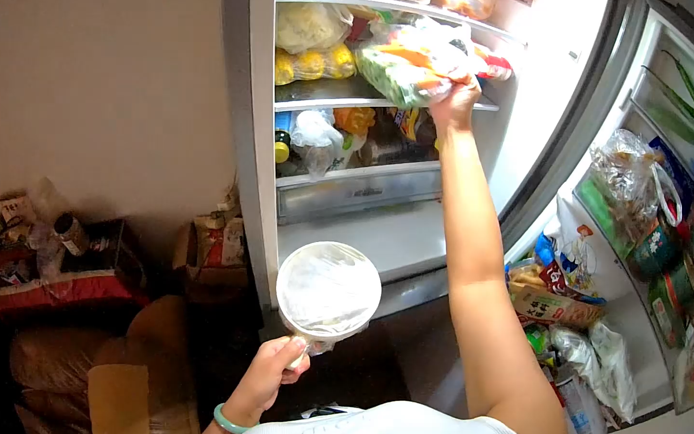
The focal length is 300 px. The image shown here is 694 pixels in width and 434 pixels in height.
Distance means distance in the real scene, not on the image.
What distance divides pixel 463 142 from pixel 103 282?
1.148 meters

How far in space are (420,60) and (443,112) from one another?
78 mm

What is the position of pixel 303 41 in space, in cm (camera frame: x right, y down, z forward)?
(-5.4, -24.3, 35.5)

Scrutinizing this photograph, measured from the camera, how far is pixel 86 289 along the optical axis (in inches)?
28.92

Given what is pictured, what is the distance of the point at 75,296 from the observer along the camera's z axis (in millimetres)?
706

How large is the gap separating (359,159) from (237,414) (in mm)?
547

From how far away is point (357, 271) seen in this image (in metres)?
0.442

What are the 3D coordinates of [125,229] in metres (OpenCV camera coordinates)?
(-0.797, 0.045, 0.857)

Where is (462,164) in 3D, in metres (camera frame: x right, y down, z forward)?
(0.157, -0.070, 0.376)

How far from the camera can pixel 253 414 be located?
0.315 metres

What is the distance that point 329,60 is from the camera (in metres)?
0.400

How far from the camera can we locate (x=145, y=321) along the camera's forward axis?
2.211ft

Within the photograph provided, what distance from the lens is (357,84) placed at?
16.95 inches

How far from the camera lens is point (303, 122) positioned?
38.8cm

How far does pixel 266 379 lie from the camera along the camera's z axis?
0.325 meters

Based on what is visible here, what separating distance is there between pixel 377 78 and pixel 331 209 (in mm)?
268

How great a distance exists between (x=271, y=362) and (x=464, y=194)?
33.2 cm
